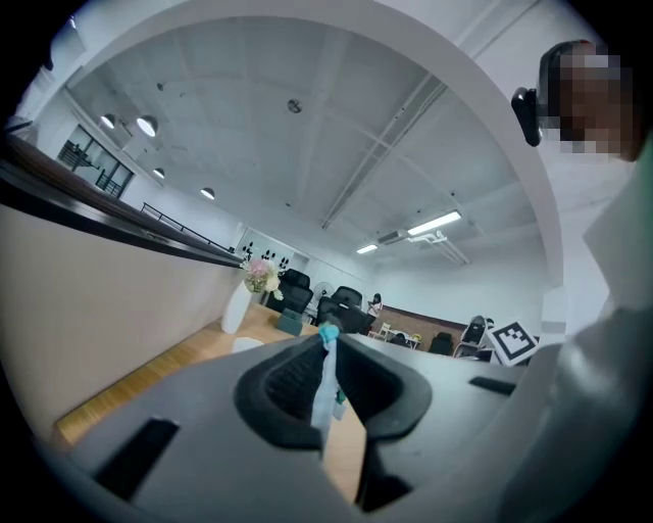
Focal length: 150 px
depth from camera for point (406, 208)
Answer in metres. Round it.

3.17 metres

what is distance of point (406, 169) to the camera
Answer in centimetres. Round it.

229 centimetres

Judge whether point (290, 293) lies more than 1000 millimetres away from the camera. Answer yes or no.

yes

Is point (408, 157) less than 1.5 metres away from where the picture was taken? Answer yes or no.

no

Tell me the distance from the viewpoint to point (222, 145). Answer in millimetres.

3079 millimetres

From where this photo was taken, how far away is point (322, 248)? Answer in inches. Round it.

222 inches

